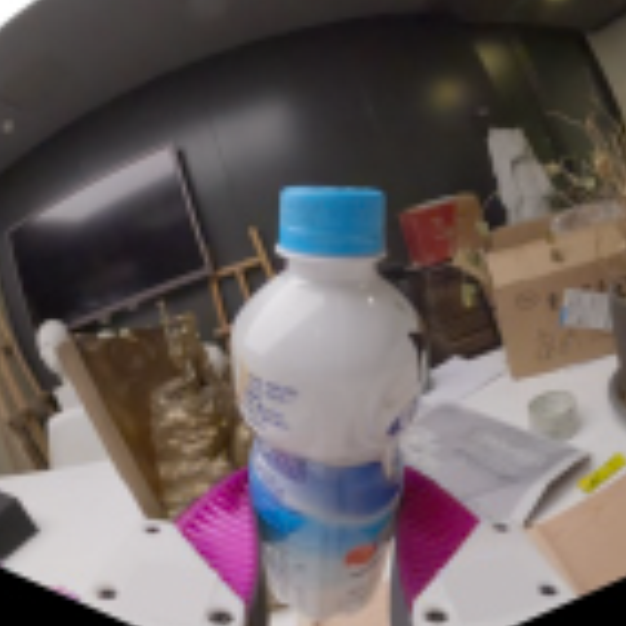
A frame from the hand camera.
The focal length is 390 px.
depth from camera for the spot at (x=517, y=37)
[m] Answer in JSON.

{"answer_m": 2.453}

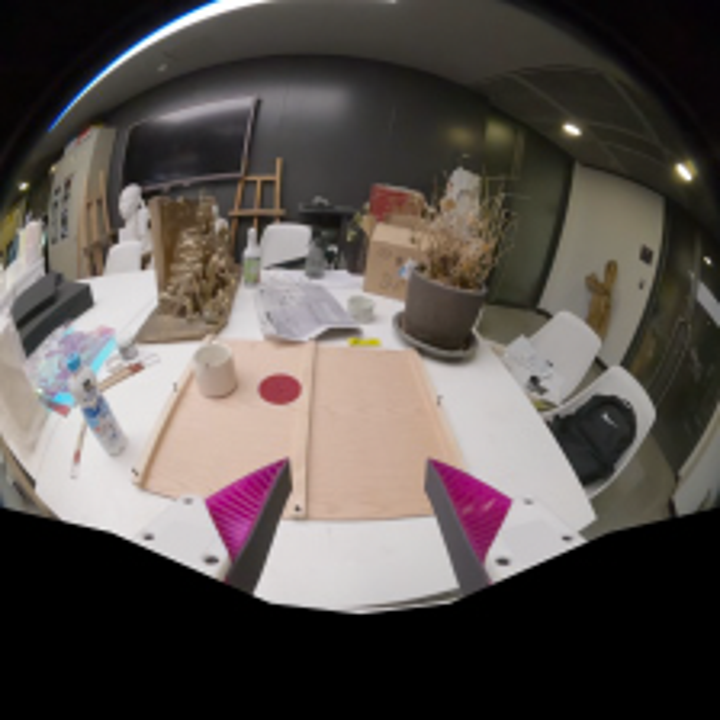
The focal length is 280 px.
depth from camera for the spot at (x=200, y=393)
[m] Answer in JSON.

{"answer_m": 0.514}

